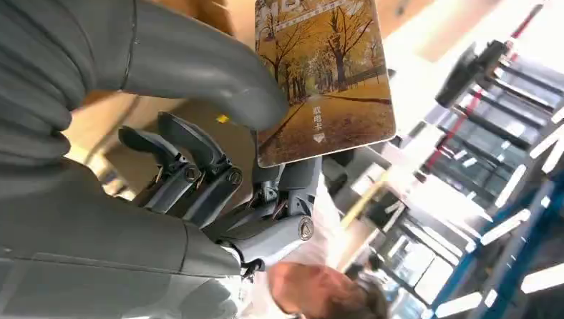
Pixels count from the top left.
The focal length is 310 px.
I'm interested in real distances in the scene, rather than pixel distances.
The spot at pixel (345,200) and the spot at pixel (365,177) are 29 cm apart.
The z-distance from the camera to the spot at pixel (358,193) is 284 cm.
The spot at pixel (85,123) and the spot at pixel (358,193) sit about 265 cm from each other.
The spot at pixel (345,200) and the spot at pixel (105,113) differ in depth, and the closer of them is the spot at pixel (105,113).
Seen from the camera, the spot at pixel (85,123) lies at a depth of 40 cm.
